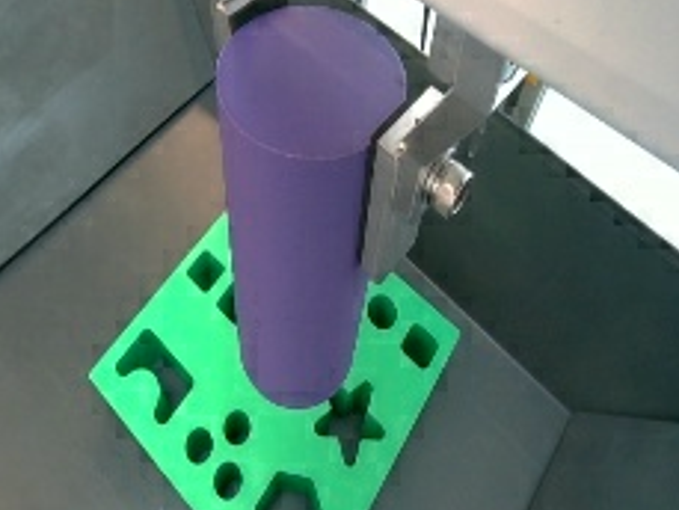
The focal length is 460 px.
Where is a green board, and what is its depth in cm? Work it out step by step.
Location: (247, 464)
Opposite edges: (121, 335), (385, 477)
Span in the image = √((385 − 121)² + (477 − 335)²) = 300 px
Real span ≈ 23.8 cm
Depth = focal length × real span / span in the image = 460 × 23.8 / 300 = 36.5 cm
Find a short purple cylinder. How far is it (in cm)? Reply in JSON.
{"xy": [303, 93], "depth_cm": 11.8}
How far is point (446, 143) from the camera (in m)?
0.106
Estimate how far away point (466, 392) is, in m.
0.437
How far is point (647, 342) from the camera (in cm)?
35.7
